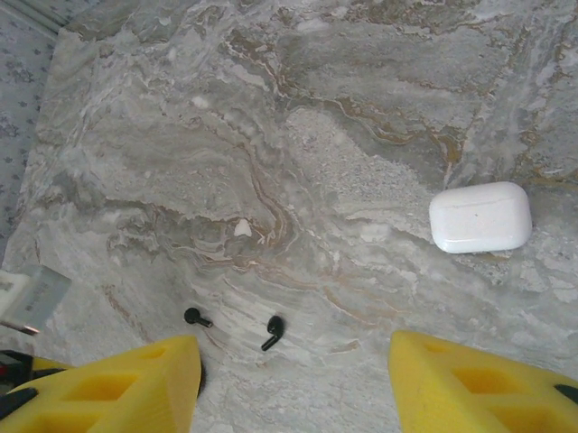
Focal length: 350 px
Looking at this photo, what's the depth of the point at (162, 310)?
384 mm
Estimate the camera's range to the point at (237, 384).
316 mm
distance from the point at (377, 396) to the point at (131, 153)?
418 mm
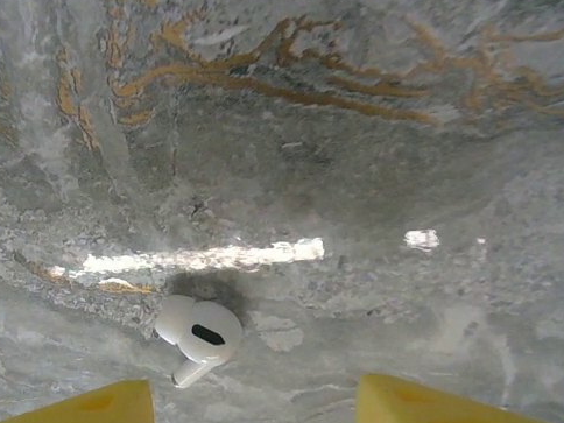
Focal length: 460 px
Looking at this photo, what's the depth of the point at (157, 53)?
90 mm
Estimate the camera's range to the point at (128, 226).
109 mm
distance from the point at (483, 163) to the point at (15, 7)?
100 mm
